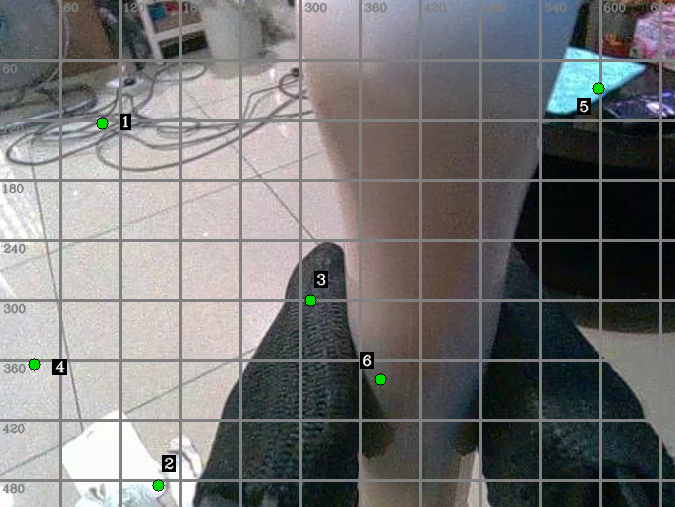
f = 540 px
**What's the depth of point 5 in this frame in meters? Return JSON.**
{"answer_m": 0.760}

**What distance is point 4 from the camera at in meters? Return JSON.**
{"answer_m": 1.032}

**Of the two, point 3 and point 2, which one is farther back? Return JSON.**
{"answer": "point 2"}

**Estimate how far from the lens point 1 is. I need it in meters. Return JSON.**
{"answer_m": 1.763}

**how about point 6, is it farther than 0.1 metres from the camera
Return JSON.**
{"answer": false}

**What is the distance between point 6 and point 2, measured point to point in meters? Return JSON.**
{"answer_m": 0.851}

